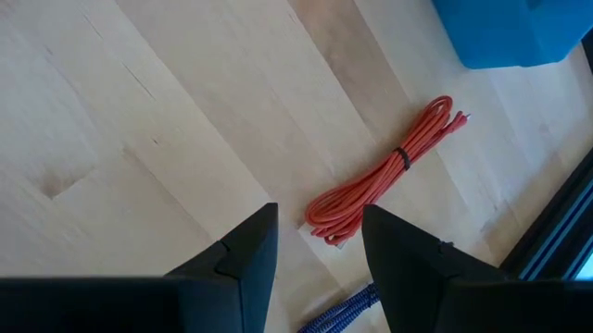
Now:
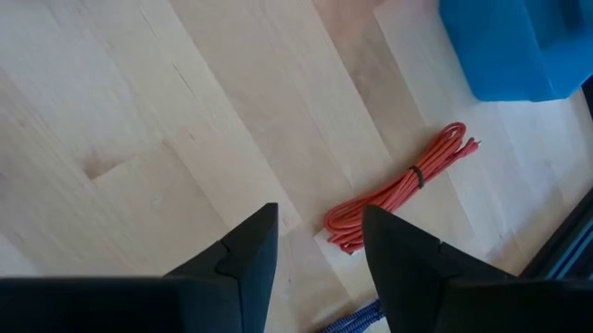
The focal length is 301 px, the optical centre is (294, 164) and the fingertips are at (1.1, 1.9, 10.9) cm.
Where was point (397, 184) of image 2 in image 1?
[382, 168]
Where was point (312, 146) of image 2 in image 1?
[287, 136]
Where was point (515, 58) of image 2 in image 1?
[503, 22]
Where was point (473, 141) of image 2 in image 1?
[461, 115]
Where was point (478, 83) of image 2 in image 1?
[465, 50]
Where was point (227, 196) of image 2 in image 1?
[199, 198]
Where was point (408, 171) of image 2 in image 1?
[392, 154]
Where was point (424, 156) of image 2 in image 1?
[409, 136]
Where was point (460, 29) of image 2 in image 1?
out of view
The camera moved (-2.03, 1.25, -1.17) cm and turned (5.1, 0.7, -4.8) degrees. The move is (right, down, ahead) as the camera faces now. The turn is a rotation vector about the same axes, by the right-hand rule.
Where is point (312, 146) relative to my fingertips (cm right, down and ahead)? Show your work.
In image 1: (287, 136)
Lens distortion: small
Without the rotation = (287, 136) rotated by (-5.1, -0.7, 4.8) degrees = (285, 162)
Shift in x = 285 - 312 = -27 px
Pixels from centre = 285 - 294 = -9 px
Depth = (focal length * move right - pixels from centre * move ahead) / shift = (301 * (-2.03) - (-9) * (-1.17)) / (-27) = (-611.03 - 10.53) / (-27) = -621.56 / (-27) = 23.0 cm
Right of the camera = (x - centre x) * depth / focal length = (312 - 294) * 23.0 / 301 = 1.4 cm
Down from the camera = (y - centre y) * depth / focal length = (146 - 164) * 23.0 / 301 = -1.4 cm
From the fingertips = (right, down, depth) - fingertips = (1.4, -1.4, 23.0) - (1.1, 1.9, 10.9) = (0.3, -3.3, 12.1) cm
Between the fingers? no
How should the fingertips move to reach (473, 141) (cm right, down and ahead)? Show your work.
In image 1: (461, 115)
Lens distortion: small
Without the rotation = (461, 115) rotated by (-5.1, -0.7, 4.8) degrees = (457, 156)
Shift in x = 457 - 473 = -16 px
Pixels from centre = 457 - 294 = 163 px
Depth = (focal length * move right - pixels from centre * move ahead) / shift = (301 * (-2.03) - 163 * (-1.17)) / (-16) = (-611.03 - (-190.71)) / (-16) = -420.32 / (-16) = 26.3 cm
Right of the camera = (x - centre x) * depth / focal length = (473 - 294) * 26.3 / 301 = 15.6 cm
Down from the camera = (y - centre y) * depth / focal length = (141 - 164) * 26.3 / 301 = -2.0 cm
From the fingertips = (right, down, depth) - fingertips = (15.6, -2.0, 26.3) - (1.1, 1.9, 10.9) = (14.5, -3.9, 15.4) cm
Between the fingers? no
